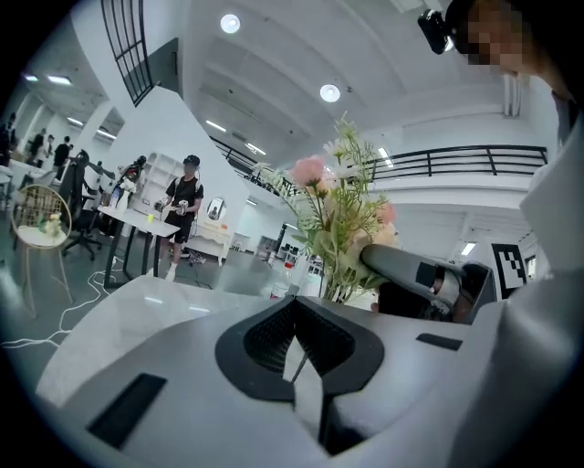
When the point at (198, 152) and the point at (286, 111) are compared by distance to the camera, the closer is the point at (198, 152).
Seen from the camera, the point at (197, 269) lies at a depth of 8 ft.
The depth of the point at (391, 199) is 8 ft.
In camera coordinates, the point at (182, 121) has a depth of 8 ft.
